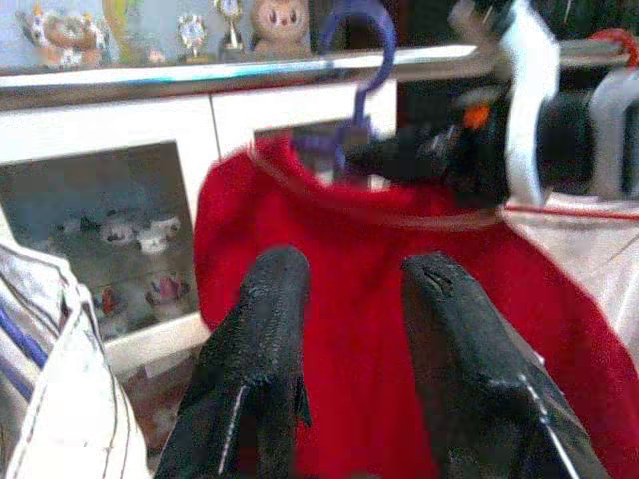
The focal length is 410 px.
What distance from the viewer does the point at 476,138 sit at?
7.88 inches

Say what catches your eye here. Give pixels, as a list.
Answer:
- red cloth (348, 330)

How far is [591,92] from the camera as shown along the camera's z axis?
175 mm

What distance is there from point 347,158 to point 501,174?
99 millimetres

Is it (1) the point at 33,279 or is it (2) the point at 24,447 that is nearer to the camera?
(2) the point at 24,447

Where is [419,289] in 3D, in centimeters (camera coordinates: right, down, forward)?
(1.9, 1.0, 8.1)

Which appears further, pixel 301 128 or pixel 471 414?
pixel 301 128

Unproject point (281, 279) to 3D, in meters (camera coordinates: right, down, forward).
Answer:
(-0.008, 0.008, 0.080)

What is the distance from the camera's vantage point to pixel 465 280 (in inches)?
3.04

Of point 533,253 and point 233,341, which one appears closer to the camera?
point 233,341

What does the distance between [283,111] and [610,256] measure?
508mm

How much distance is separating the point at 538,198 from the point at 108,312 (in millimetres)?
765

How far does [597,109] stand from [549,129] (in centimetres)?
1.9

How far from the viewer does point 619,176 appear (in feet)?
0.555

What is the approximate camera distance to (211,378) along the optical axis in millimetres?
62

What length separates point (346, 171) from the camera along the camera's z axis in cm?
27.0

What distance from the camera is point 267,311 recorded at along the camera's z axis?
70 mm

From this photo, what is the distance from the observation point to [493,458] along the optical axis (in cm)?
5.9
